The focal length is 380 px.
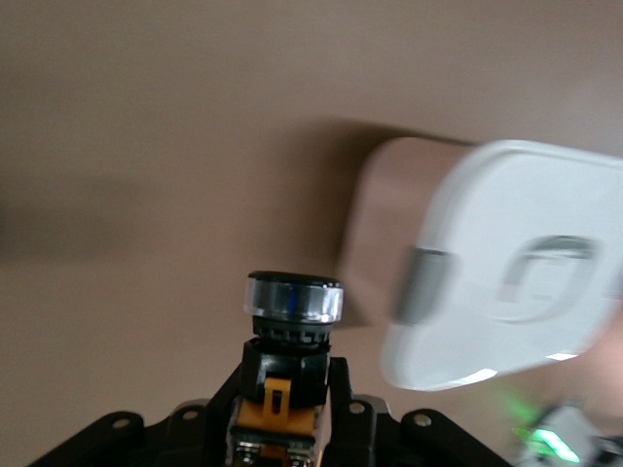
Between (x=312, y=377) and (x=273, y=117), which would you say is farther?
(x=273, y=117)

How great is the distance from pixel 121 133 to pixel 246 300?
0.231 m

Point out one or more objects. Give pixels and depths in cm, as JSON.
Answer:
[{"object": "orange switch", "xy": [289, 361], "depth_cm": 12.0}, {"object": "box", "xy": [506, 272], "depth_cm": 34.7}]

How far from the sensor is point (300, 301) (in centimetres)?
12.3

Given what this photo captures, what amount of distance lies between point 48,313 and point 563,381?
1060mm

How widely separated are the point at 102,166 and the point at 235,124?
112 millimetres

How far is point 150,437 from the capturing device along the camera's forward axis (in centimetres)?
10.9

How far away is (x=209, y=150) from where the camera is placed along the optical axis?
1.076 ft

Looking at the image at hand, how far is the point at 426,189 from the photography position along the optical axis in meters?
0.287

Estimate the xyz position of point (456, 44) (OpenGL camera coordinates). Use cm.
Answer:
(14.6, 20.0, -38.6)

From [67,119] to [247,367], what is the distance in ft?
0.841

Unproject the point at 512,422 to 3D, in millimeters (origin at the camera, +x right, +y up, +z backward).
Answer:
(468, -438, -884)

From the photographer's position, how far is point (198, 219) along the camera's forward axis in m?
0.350

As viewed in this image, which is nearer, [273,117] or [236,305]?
[273,117]

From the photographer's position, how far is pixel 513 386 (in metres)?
0.797

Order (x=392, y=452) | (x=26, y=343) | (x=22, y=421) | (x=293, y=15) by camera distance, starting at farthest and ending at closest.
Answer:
(x=22, y=421) > (x=26, y=343) > (x=293, y=15) > (x=392, y=452)

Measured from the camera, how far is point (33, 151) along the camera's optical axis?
0.275 meters

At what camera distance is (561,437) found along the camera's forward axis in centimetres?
92.5
